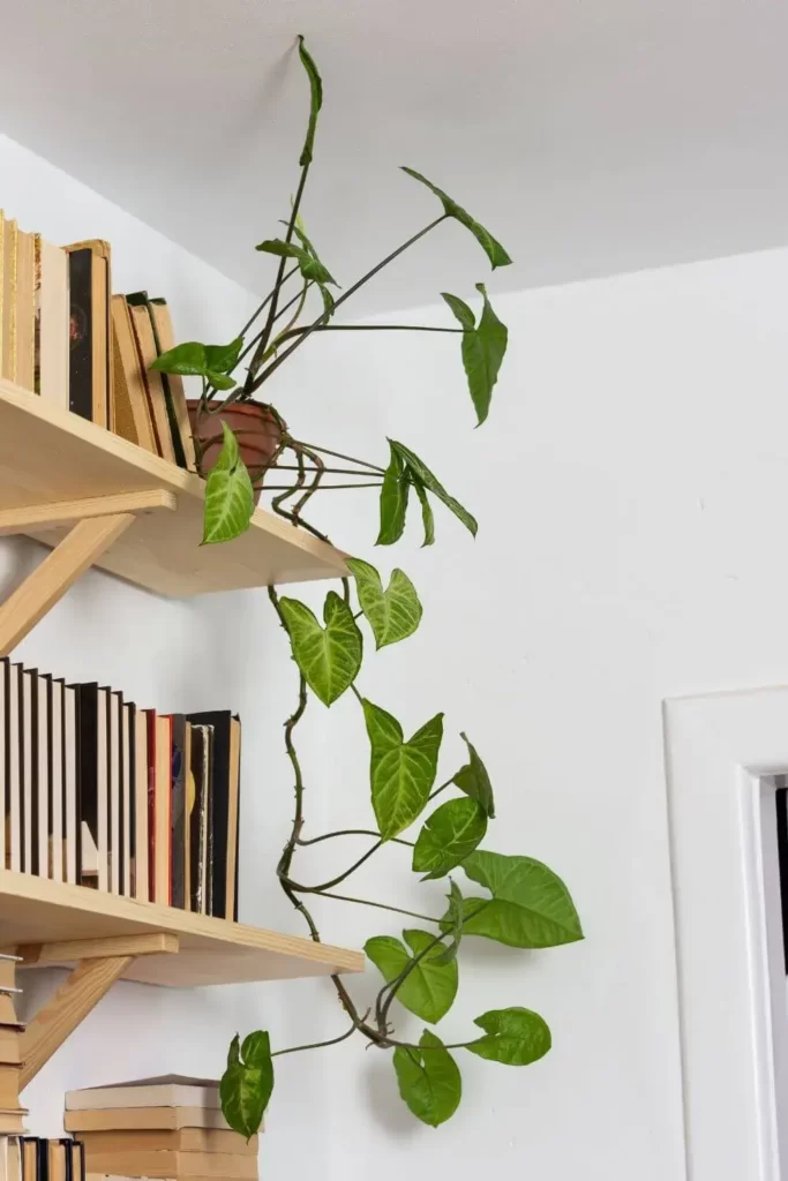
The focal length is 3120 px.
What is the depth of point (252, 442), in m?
3.488
